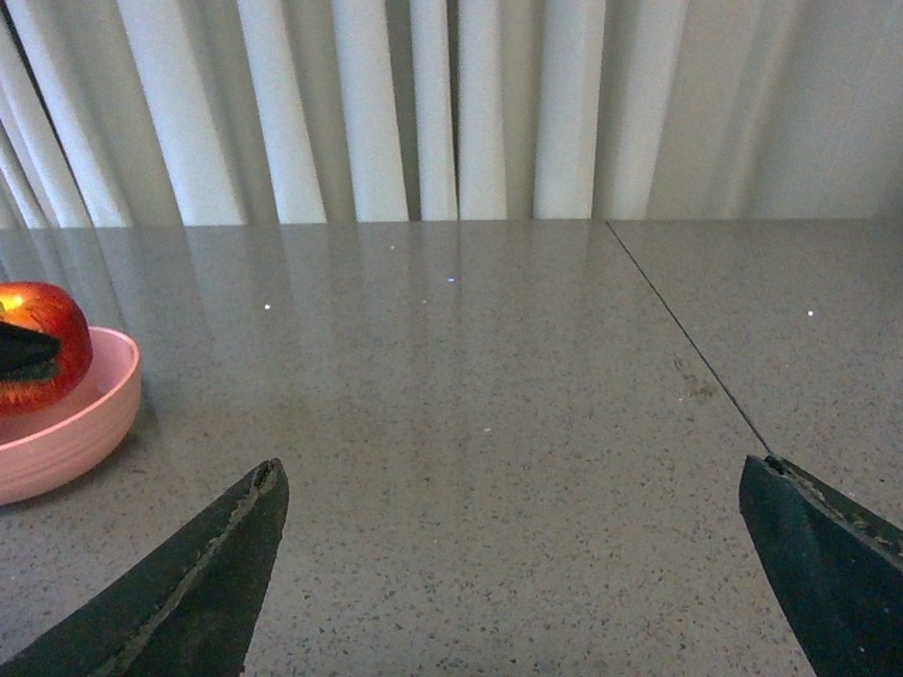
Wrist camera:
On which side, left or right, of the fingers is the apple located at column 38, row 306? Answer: Left.
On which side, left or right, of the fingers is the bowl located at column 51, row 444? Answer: Left.
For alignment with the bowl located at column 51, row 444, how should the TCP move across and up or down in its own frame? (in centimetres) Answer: Left 20.4 cm; down 10.8 cm.
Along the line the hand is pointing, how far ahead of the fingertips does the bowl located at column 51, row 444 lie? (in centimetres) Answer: Approx. 13.4 cm.
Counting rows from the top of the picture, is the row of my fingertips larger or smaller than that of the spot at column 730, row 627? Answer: Smaller.
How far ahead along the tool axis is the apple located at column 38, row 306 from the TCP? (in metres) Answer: Approx. 0.194 m.
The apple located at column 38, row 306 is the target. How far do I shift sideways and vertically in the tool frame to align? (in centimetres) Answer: Left 23.1 cm; down 6.2 cm.
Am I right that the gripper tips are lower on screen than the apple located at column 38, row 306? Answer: Yes.
